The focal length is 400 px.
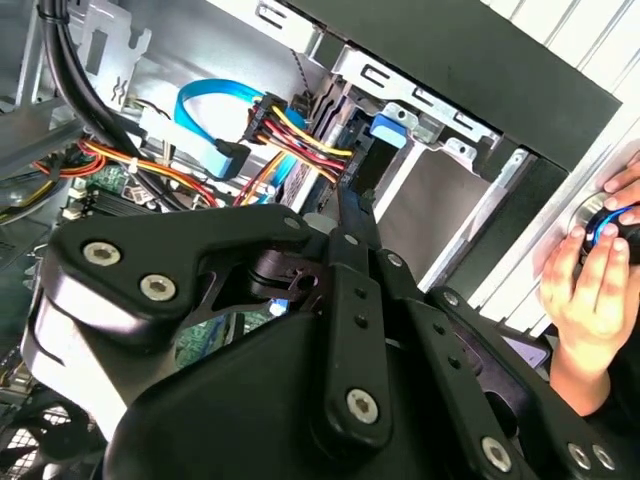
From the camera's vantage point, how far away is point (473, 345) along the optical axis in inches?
4.25

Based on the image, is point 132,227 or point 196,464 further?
point 132,227

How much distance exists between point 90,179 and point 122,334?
310mm

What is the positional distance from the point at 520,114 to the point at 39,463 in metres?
0.421

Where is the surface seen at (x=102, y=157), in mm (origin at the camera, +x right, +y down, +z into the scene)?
(-156, -58, 284)

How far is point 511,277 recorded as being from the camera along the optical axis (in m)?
0.434

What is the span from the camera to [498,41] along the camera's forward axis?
15.6cm

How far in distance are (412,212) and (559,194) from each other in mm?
190

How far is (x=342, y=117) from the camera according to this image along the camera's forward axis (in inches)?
7.95

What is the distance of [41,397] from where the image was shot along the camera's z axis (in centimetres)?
35.0

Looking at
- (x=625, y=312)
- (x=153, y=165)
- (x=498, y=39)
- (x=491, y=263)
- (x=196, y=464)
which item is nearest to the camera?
(x=196, y=464)

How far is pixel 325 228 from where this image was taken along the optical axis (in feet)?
0.424

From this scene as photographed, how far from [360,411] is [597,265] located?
0.405 metres

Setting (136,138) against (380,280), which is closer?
(380,280)

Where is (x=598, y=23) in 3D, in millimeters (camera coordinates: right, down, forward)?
(230, -176, 322)

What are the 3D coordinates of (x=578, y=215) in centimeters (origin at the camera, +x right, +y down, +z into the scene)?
(26.9, -2.3, 40.5)

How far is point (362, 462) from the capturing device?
61 millimetres

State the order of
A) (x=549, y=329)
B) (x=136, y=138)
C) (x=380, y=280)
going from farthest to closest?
(x=549, y=329) > (x=136, y=138) > (x=380, y=280)

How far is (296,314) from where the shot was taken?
0.286ft

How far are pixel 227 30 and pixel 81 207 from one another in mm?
183

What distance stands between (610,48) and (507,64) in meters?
0.257

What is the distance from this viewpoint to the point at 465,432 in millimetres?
66
